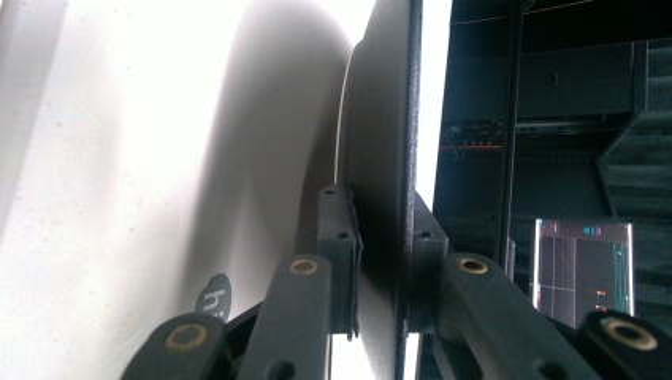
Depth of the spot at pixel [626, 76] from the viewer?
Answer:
About 122.9 cm.
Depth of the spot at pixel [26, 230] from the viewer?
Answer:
About 8.0 cm.
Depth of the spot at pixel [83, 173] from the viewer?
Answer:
About 9.0 cm.
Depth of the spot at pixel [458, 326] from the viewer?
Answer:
About 6.2 cm.
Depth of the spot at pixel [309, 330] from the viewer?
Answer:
About 5.4 cm.
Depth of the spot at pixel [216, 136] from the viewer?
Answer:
About 13.0 cm.
